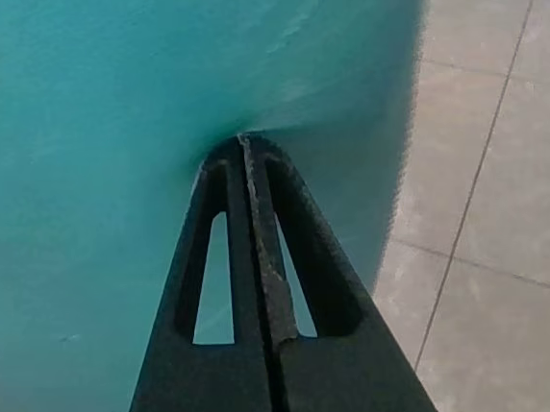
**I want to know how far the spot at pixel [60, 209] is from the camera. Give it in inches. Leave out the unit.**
5.1

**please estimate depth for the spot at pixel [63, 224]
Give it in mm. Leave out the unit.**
132

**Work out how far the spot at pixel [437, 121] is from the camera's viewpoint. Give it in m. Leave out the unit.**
1.335

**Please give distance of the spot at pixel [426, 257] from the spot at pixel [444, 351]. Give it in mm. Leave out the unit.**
180

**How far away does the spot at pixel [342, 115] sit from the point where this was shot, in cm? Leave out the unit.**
12.0

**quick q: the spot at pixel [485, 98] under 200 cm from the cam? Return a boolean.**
True

